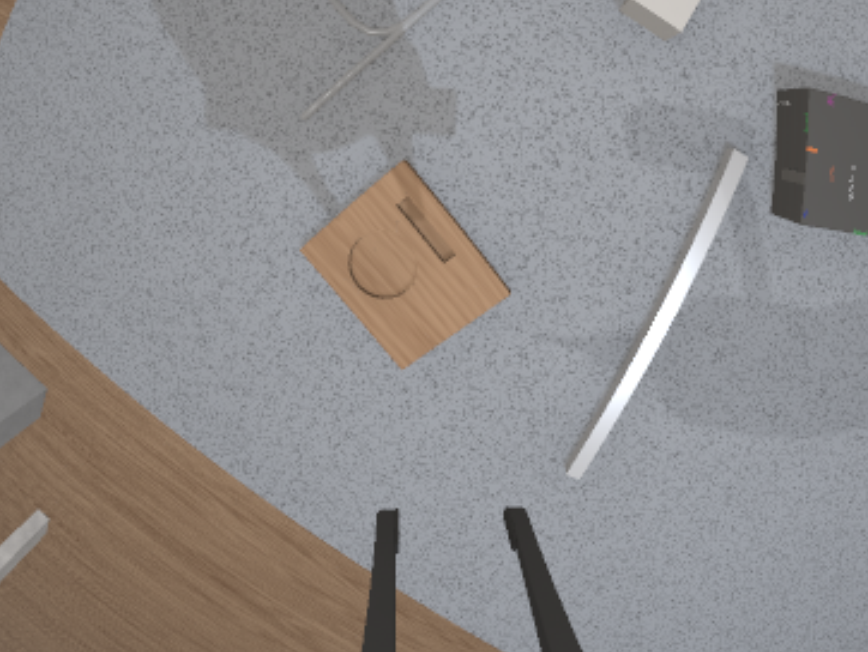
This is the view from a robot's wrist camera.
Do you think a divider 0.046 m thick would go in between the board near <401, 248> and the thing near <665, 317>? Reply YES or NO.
YES.
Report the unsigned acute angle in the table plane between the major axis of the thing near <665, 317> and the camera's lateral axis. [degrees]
70
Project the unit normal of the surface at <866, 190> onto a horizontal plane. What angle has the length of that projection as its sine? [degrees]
0
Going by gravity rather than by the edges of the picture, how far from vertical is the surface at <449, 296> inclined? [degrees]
90
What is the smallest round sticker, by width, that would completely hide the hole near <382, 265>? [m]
0.041
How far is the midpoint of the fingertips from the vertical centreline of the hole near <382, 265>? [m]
0.065
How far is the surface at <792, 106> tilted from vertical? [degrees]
0
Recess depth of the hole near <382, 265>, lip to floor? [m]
0.005
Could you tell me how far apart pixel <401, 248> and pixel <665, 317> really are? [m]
0.160
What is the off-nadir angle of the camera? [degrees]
21
